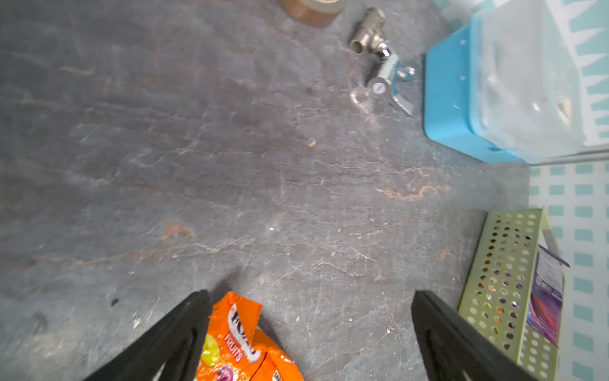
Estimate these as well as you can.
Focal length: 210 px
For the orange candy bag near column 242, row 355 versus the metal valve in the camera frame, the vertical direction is down.
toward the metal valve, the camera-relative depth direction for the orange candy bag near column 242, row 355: farther
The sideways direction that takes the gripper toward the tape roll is right.
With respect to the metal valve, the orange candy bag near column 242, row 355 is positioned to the left in the frame.
